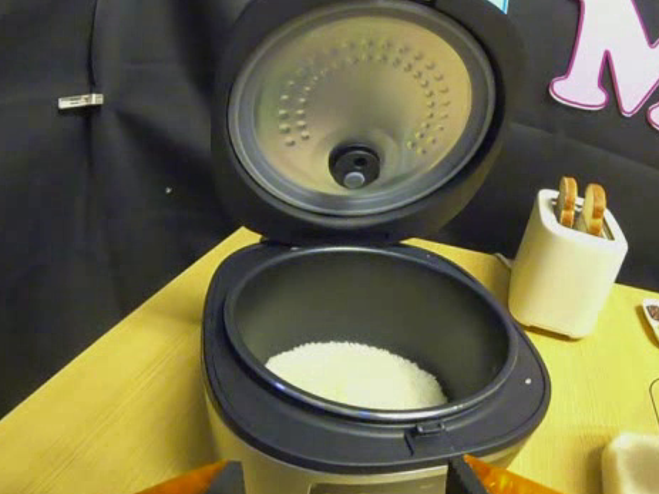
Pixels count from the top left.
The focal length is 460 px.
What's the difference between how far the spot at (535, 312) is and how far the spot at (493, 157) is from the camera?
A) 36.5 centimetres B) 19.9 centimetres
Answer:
B) 19.9 centimetres
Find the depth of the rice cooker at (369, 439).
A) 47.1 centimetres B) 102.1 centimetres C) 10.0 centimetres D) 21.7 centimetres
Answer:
D) 21.7 centimetres
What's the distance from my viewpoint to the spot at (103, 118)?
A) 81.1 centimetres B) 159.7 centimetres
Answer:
A) 81.1 centimetres
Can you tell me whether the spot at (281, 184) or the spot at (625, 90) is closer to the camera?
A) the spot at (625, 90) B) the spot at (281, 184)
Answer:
B) the spot at (281, 184)
